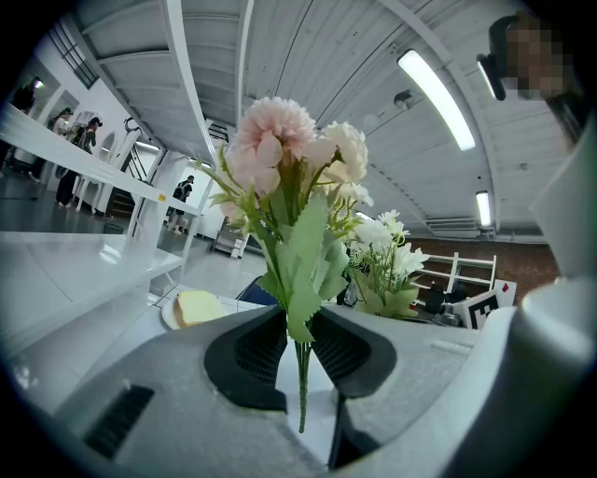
1. For the log: distance between the point at column 220, row 135 and the blooms located at column 277, row 153? I need it in m. A rough figure will do.
Best guess: 4.7 meters.
2. How far away does the blooms located at column 277, row 153 sit from the point where this was shot? I need it in m. A rough figure will do.
0.1 meters, roughly.
3. Between the point at column 297, row 173 and the point at column 370, row 132, which is at greater depth?
Farther: the point at column 370, row 132
4. How much distance separates the camera from the point at column 188, row 243? I need it in m. A rough figure will do.
1.0 meters, roughly.
5. I'm trying to figure out if the point at column 220, row 135 or the point at column 408, row 147 is closer to the camera. Which?
That would be the point at column 408, row 147.
6. Between the point at column 370, row 132 and the point at column 408, row 147, what's the distance? I need it in m. A rough figure will do.
Straight line: 0.6 meters.
7. how far the point at column 365, row 131 from the point at column 188, row 243
I need it in m. A rough figure will do.
About 2.6 meters, straight-line.
8. Looking at this photo, is the point at column 287, row 117 or the point at column 365, row 131 farther from where the picture was taken?
That's the point at column 365, row 131.
